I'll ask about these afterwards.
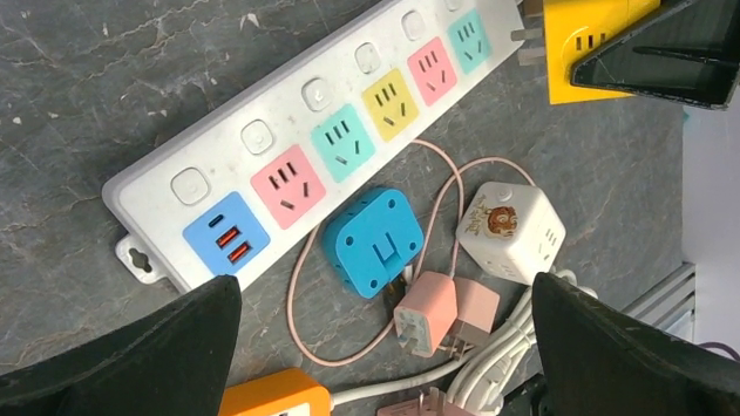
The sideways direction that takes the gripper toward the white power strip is left.
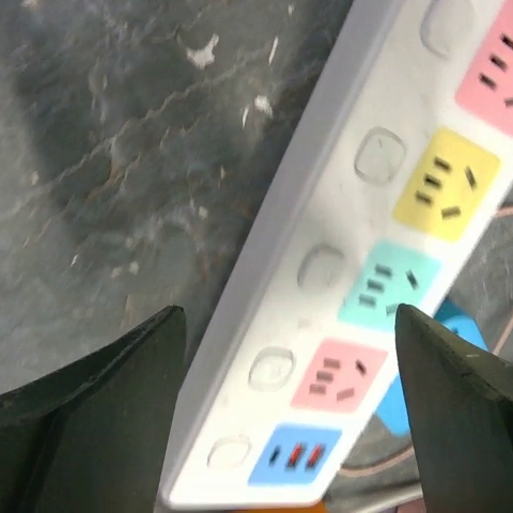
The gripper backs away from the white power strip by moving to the left.
